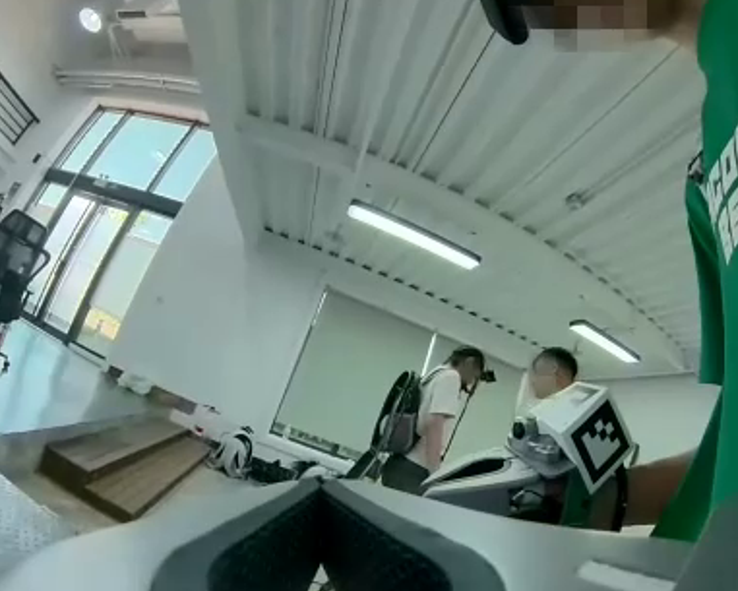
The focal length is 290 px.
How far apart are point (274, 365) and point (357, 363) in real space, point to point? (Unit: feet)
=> Approximately 3.6 ft
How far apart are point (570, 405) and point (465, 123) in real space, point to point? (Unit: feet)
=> Approximately 6.3 ft
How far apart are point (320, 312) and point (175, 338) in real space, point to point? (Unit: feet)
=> Approximately 6.4 ft
